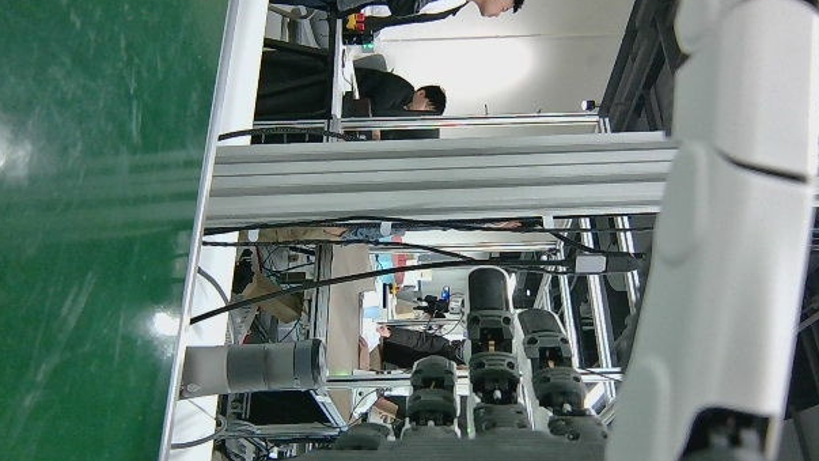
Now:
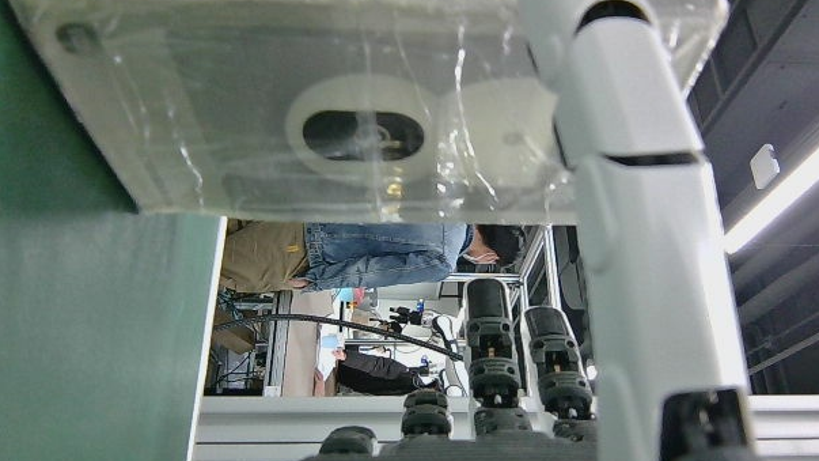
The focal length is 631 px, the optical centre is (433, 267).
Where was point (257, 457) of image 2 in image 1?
[270, 183]
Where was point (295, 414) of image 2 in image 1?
[299, 153]
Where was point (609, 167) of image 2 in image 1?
moved
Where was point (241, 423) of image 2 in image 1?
[256, 161]
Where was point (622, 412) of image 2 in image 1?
on the gripper
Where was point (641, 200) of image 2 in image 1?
moved
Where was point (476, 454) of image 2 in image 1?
on the gripper
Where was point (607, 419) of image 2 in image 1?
on the gripper
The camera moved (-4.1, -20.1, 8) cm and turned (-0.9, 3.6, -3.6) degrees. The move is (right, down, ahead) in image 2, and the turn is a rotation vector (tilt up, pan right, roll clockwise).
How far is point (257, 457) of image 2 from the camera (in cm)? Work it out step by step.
In image 1: (270, 183)
Lens distortion: small
Corrected for the turn = (270, 183) rotated by (0.9, -3.6, 3.6) degrees = (233, 160)
Parallax in y = 160 − 457 = -297 px
Pixels from centre = 160 − 267 = -107 px
Depth = (focal length × move down − pixels from centre × move ahead) ÷ parallax = (631 × (-20.1) − (-107) × 8) ÷ (-297) = (-12683.1 − (-856)) ÷ (-297) = -11827.1 ÷ (-297) = 39.8 cm
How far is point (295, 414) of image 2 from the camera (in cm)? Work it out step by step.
In image 1: (299, 153)
Lens distortion: small
Corrected for the turn = (299, 153) rotated by (0.9, -3.6, 3.6) degrees = (264, 131)
Parallax in y = 131 − 414 = -283 px
Pixels from centre = 131 − 267 = -136 px
Depth = (focal length × move down − pixels from centre × move ahead) ÷ parallax = (631 × (-20.1) − (-136) × 8) ÷ (-283) = (-12683.1 − (-1088)) ÷ (-283) = -11595.1 ÷ (-283) = 41.0 cm
